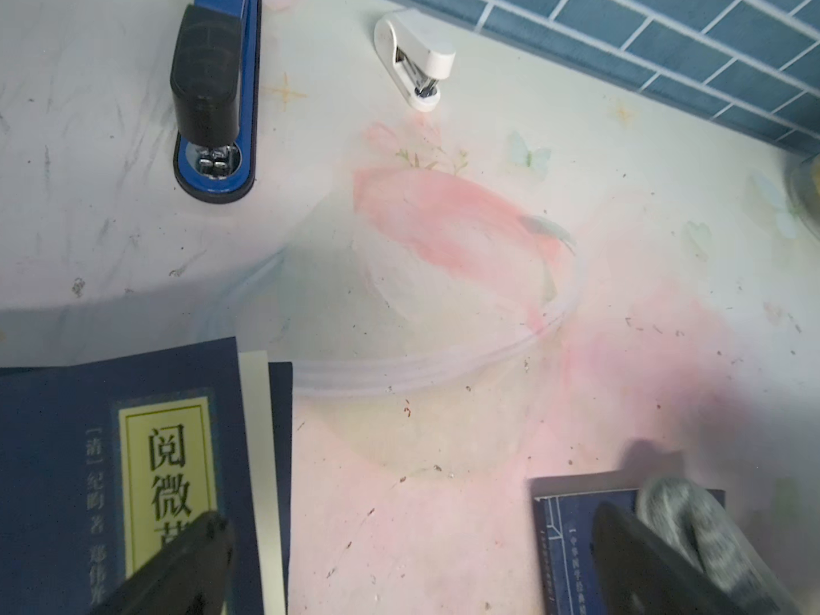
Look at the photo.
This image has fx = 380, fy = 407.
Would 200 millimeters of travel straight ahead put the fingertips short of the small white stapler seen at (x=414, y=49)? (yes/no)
yes

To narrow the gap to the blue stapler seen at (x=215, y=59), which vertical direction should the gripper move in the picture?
up

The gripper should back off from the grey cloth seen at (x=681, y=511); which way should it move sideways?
left

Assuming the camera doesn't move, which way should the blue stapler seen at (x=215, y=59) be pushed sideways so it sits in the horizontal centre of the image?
right

